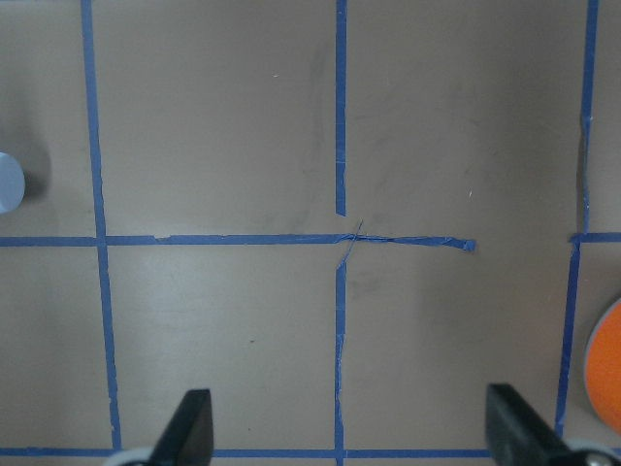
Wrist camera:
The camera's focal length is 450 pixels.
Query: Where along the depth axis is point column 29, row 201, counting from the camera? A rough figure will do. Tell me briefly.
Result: Estimated at 18 inches.
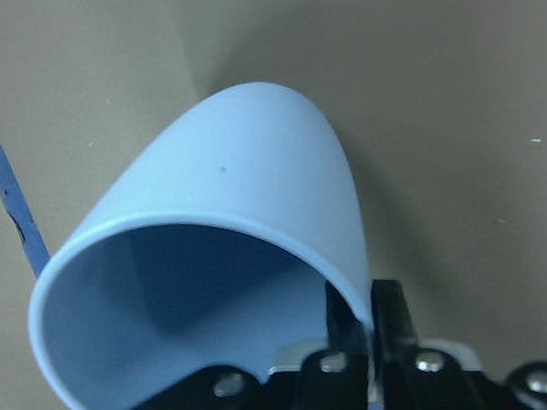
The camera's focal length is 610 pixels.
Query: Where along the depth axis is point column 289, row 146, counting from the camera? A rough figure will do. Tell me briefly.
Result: Estimated at 6 inches.
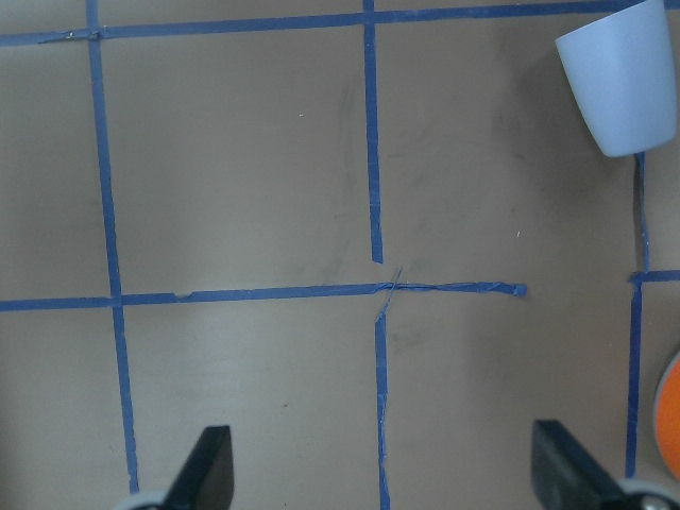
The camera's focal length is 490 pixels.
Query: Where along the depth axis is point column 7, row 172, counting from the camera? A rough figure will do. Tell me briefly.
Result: Estimated at 18 inches.
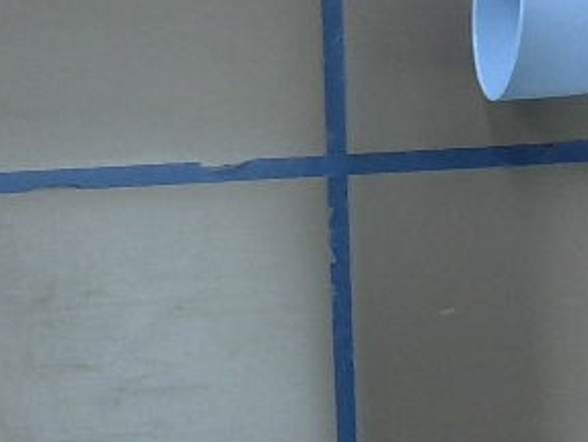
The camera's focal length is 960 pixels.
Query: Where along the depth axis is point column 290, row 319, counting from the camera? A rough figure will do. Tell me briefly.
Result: Estimated at 18 inches.
